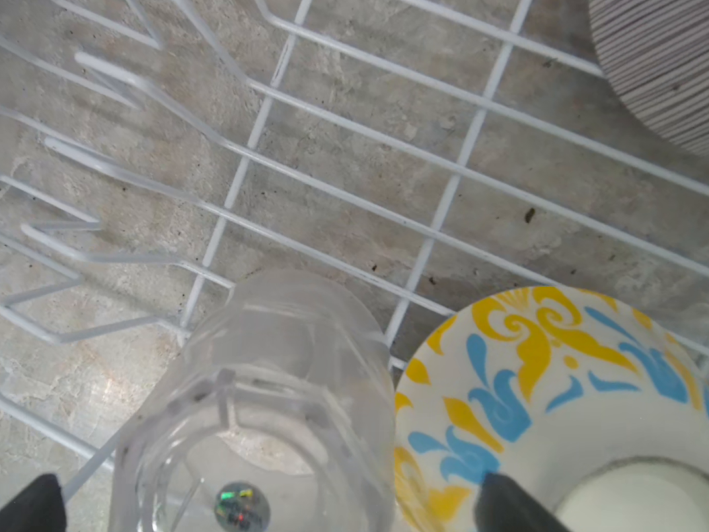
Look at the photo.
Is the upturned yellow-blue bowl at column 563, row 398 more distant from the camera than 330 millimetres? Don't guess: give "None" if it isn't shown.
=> no
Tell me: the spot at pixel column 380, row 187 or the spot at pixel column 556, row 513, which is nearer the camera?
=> the spot at pixel column 556, row 513
